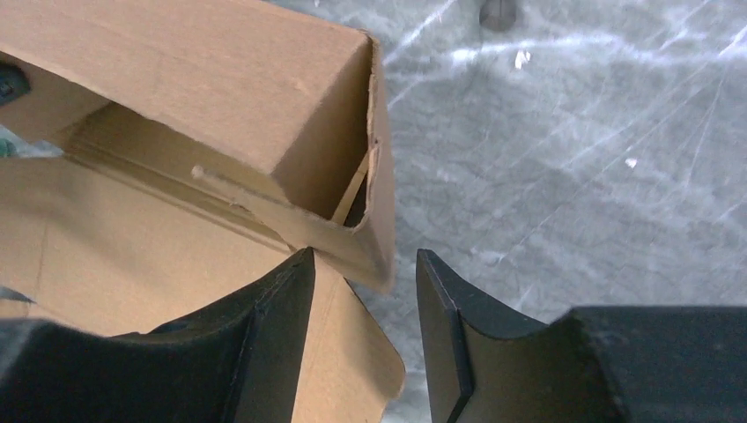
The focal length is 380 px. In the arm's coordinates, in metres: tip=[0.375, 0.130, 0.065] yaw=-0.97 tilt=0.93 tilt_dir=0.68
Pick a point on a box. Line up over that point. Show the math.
Box: at (206, 101)
Where the gripper would land: (381, 250)
Gap right in the picture ≈ -0.038 m
Gap up in the picture ≈ 0.047 m
Picture right, in the arm's axes = (cos(yaw), sin(yaw)) = (cos(-0.97), sin(-0.97)) = (0.565, -0.825)
Picture up, in the arm's axes = (-sin(yaw), cos(yaw)) = (0.825, 0.565)
Move = gap right × picture right + gap up × picture up = -0.038 × (0.565, -0.825) + 0.047 × (0.825, 0.565) = (0.017, 0.058) m
New position = tip + move = (0.375, 0.130) + (0.017, 0.058) = (0.392, 0.188) m
Distance to move = √(0.017² + 0.058²) = 0.060 m
Lined up before moving (within 0.02 m)? 0.060 ≥ 0.02, so no
